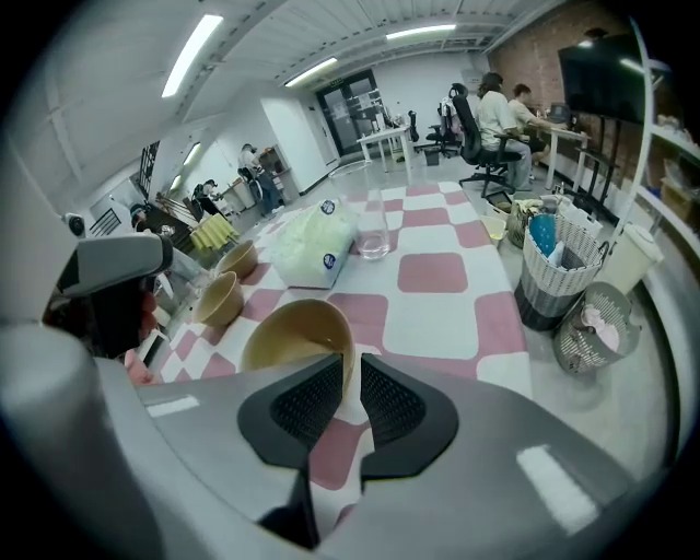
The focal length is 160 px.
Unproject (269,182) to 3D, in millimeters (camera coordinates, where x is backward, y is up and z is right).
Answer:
(-2991, 1925, -1704)

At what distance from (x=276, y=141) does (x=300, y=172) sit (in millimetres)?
871

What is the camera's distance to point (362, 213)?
20.3 cm

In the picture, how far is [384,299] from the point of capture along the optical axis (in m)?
0.195

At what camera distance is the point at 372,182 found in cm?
18.0

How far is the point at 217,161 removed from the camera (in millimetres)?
3150

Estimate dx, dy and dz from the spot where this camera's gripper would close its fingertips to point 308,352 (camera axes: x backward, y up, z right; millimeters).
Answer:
(-36, -20, -32)

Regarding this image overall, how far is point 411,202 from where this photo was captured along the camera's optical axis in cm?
33.4

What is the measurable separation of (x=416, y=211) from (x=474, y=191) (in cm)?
194.6

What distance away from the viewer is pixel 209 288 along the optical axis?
278 millimetres

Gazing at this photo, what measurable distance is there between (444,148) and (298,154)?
3.259 metres

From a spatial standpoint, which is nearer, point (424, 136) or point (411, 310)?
point (411, 310)

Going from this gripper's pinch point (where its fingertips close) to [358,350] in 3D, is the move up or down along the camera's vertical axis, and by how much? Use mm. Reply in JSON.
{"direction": "down", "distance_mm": 27}

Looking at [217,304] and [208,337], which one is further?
[217,304]

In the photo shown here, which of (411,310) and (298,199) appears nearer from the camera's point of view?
(411,310)

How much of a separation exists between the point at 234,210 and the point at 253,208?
708 millimetres

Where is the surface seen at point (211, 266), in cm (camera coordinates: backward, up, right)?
(-245.4, 13.6, -251.2)

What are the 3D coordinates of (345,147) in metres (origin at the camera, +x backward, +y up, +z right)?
(-4.590, 4.126, -0.193)

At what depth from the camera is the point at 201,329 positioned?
27.3 cm

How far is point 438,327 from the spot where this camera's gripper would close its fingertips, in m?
0.103

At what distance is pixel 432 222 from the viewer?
0.264 meters

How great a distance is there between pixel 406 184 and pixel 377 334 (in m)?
2.539

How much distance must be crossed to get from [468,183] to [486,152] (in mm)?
649

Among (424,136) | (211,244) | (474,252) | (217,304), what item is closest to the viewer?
(474,252)

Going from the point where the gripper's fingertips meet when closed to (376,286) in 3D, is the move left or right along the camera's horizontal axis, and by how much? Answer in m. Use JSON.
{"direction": "right", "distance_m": 0.040}

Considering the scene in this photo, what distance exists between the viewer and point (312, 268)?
8.24 inches

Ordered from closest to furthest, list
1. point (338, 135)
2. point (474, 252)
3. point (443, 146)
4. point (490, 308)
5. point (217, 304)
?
point (490, 308) → point (474, 252) → point (217, 304) → point (443, 146) → point (338, 135)
